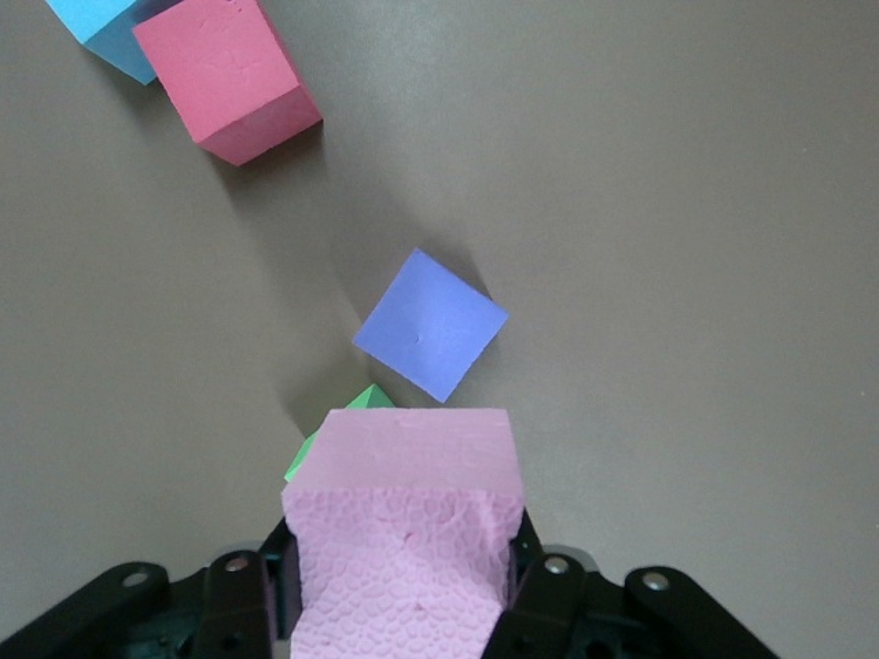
1. Can I get the width of the blue block at x=431, y=323? (in millimeters)
58 mm.
2. distance camera the pink block at x=217, y=55
(in millimeters)
254 mm.
